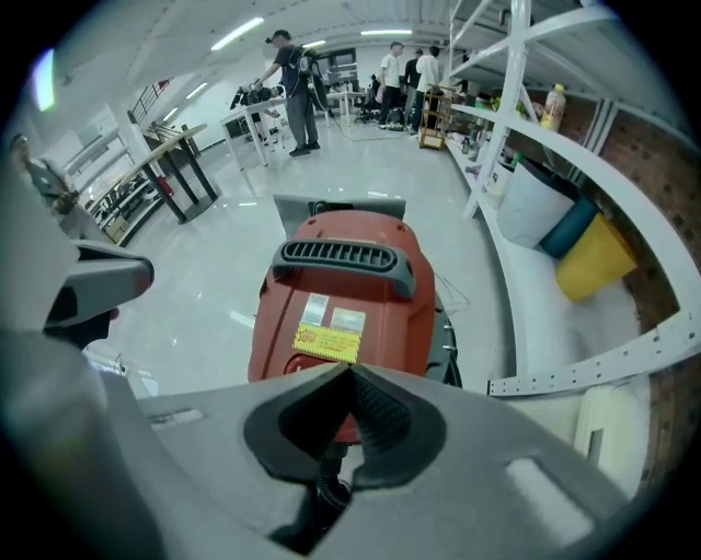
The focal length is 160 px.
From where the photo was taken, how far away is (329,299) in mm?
154

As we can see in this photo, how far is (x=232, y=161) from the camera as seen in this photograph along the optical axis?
224.8 centimetres

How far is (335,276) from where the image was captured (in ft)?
0.519

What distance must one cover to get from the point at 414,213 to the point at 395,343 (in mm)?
930

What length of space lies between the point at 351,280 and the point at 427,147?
248.7 centimetres

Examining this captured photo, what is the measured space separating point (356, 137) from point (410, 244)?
2841 mm

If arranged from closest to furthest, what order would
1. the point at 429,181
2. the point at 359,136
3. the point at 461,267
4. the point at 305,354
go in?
the point at 305,354 < the point at 461,267 < the point at 429,181 < the point at 359,136

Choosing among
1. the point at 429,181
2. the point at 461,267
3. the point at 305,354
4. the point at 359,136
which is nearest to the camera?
the point at 305,354

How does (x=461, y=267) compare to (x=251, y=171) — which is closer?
(x=461, y=267)

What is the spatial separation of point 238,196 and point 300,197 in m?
1.524

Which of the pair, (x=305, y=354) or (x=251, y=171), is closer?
(x=305, y=354)

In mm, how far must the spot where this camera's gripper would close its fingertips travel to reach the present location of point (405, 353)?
63

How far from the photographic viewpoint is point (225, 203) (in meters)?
1.225

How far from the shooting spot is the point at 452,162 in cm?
137.2

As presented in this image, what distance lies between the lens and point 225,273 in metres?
0.758

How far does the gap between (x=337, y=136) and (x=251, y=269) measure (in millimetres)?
2736

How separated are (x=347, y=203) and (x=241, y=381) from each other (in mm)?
666

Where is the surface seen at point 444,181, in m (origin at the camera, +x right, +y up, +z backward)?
(0.738, 0.825, -1.119)

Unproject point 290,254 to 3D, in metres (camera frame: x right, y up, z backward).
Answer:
(-0.057, 0.026, -0.145)

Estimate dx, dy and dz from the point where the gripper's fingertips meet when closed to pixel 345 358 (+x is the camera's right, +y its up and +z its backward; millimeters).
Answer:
(1, -13, -30)

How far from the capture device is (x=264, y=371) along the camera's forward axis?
0.448 feet

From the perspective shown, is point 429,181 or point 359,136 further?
point 359,136

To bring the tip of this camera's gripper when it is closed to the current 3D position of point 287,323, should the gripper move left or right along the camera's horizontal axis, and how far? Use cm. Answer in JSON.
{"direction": "left", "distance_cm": 5.4}

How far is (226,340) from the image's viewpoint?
1.856 ft

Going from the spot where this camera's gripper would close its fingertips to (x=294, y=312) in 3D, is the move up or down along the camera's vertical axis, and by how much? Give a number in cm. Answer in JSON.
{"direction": "up", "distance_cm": 2.5}

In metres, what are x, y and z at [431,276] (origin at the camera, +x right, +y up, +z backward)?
(0.087, 0.007, -0.175)

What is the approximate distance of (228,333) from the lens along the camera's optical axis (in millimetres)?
583
